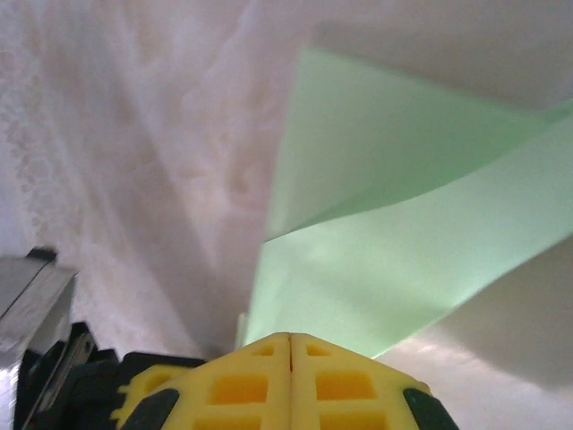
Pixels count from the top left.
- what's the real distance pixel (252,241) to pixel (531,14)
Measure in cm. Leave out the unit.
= 10.5
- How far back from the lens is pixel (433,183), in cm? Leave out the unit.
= 8.5
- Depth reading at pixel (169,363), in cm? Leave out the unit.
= 16.1
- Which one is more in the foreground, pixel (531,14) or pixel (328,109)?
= pixel (531,14)
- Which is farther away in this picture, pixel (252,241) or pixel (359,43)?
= pixel (252,241)
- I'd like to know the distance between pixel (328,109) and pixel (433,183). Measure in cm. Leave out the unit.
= 3.6
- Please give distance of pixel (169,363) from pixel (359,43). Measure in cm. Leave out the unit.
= 15.1
